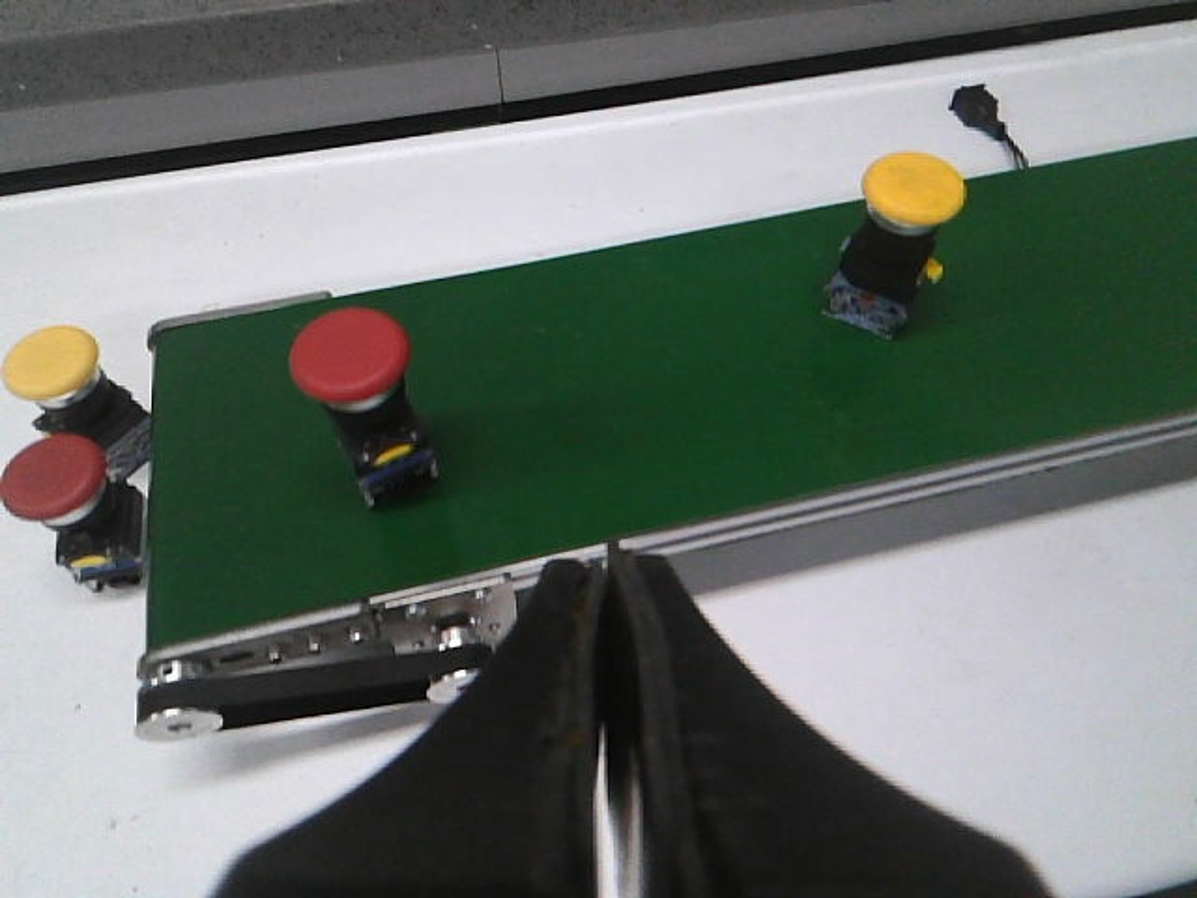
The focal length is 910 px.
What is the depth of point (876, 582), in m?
0.40
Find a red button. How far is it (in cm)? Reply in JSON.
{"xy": [350, 354], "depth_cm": 29.3}
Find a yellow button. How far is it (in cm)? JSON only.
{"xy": [51, 363], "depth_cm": 38.2}
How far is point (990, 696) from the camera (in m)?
0.38
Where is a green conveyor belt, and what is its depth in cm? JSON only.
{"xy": [655, 384], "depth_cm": 38.2}
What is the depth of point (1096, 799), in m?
0.35
